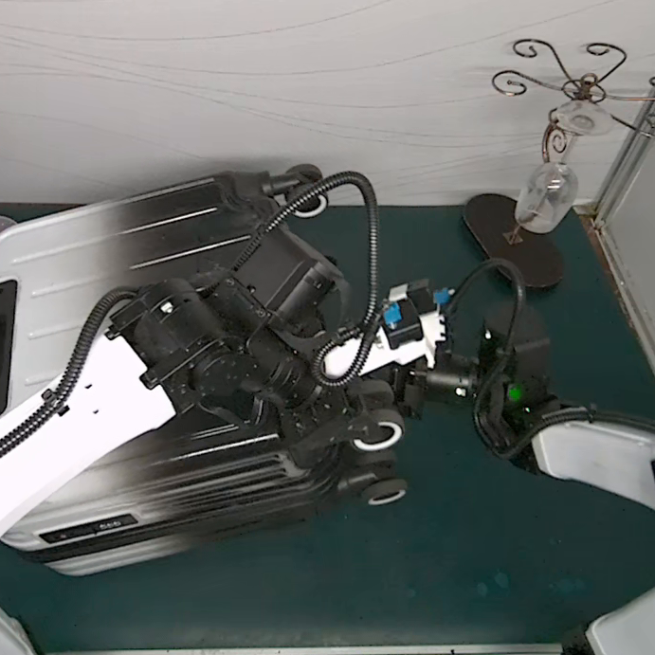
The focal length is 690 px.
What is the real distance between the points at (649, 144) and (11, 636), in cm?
113.9
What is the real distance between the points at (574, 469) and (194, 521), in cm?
37.5
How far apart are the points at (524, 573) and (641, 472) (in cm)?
35.9
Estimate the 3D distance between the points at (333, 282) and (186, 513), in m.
0.33
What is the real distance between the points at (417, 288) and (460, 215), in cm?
50.8
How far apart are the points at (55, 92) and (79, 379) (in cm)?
74.7
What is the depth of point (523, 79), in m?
0.96
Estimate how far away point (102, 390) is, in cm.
44.6
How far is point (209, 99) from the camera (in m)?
1.10
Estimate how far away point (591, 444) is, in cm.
60.7
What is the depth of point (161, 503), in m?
0.69
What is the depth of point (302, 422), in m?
0.59
